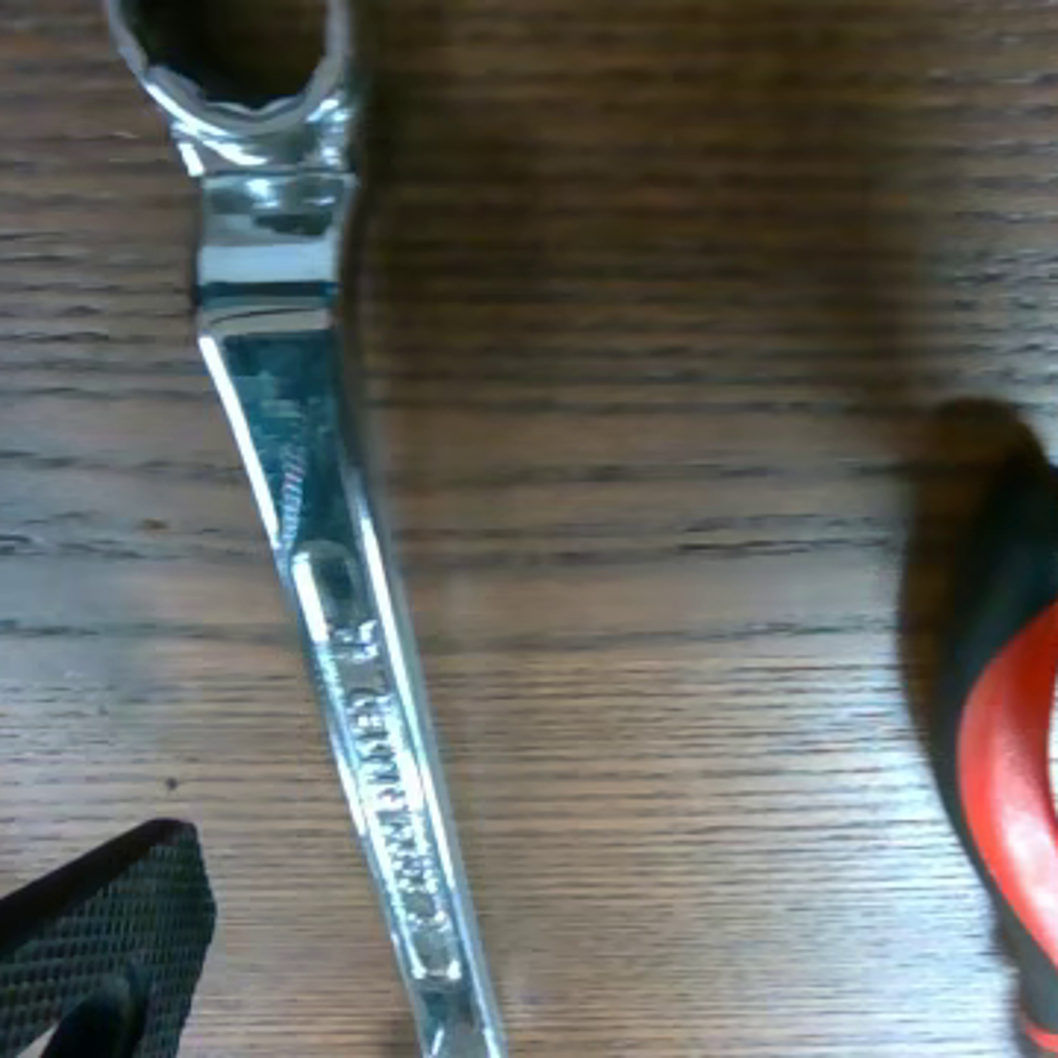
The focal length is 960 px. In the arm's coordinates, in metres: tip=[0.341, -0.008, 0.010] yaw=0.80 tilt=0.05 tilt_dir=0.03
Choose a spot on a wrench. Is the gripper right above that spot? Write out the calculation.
Wrench: pixel (265, 145)
Going straight down, the gripper lands at: (657, 741)
Error right in the picture ≈ -0.030 m
Error up in the picture ≈ 0.067 m
Picture right, in the arm's axes = (cos(yaw), sin(yaw)) = (cos(0.80), sin(0.80)) = (0.697, 0.717)
Picture up, in the arm's axes = (-sin(yaw), cos(yaw)) = (-0.717, 0.697)
Move = error right · picture right + error up · picture up = -0.030 · (0.697, 0.717) + 0.067 · (-0.717, 0.697) = (-0.069, 0.025) m
Goal = tip + move = (0.341, -0.008) + (-0.069, 0.025) = (0.272, 0.017) m
Distance to move = √((-0.069)² + 0.025²) = 0.073 m
Lined up (within 0.02 m)? 0.073 ≥ 0.02, so no
